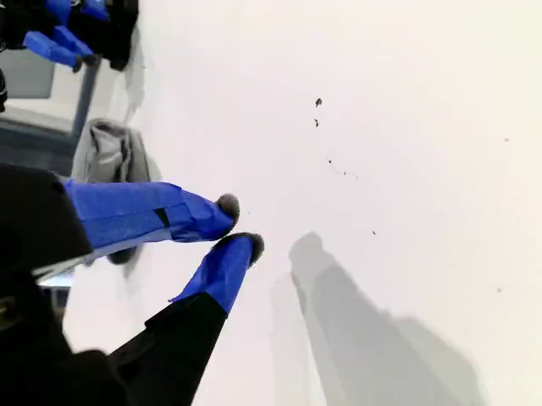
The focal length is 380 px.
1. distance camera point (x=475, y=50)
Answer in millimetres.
109 mm
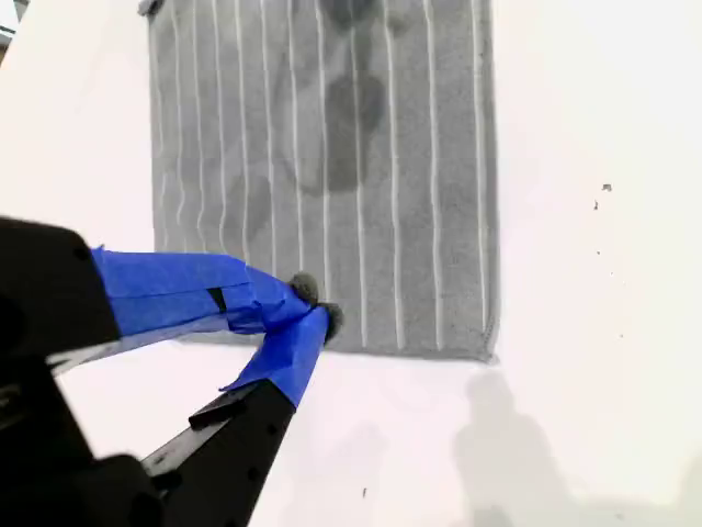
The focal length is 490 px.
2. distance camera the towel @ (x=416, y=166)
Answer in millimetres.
277 mm
